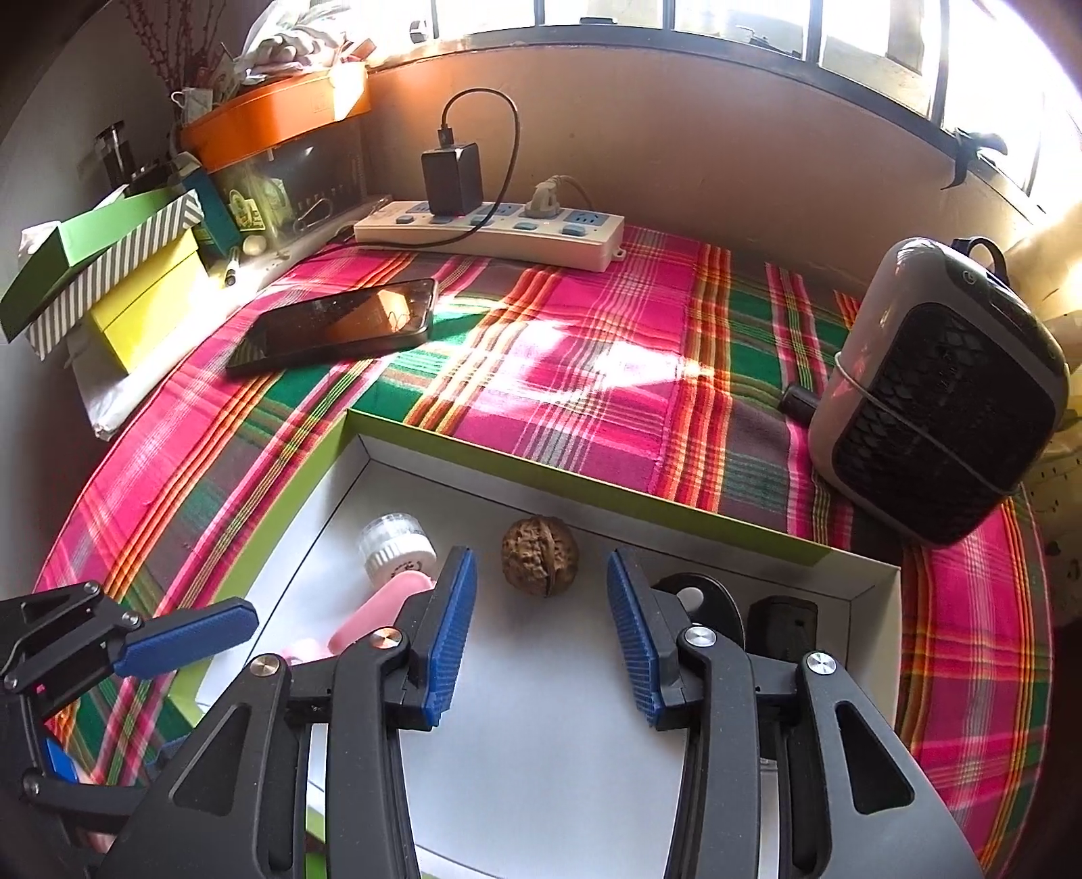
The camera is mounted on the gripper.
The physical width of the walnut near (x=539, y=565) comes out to 2.7cm.
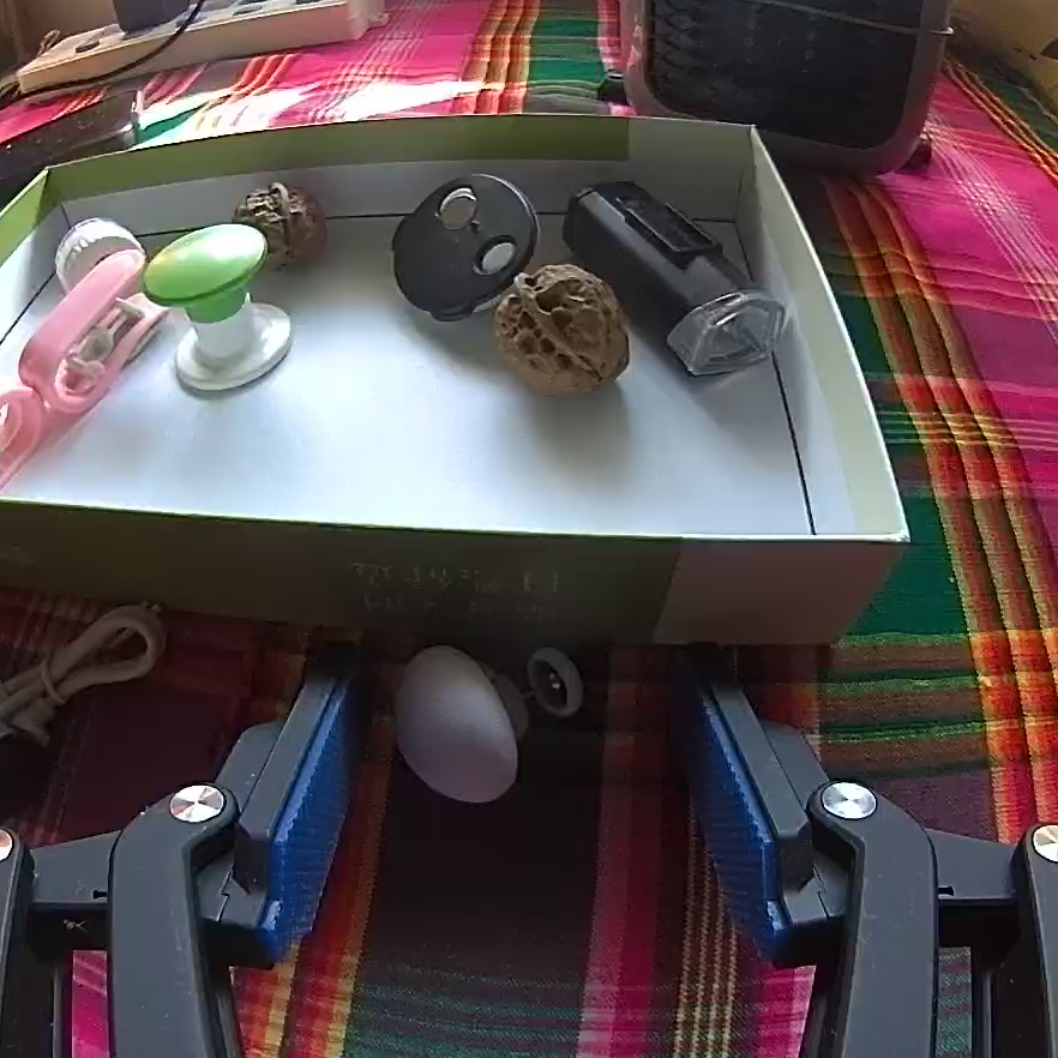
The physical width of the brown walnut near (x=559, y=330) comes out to 2.8cm.
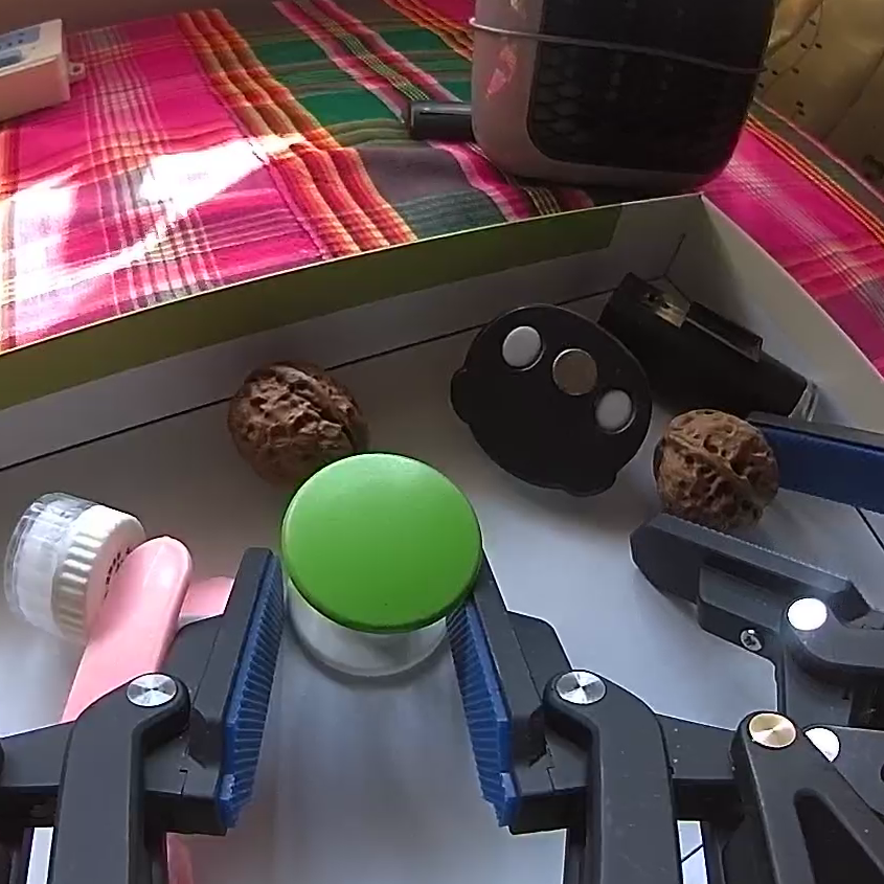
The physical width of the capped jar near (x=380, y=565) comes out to 3.2cm.
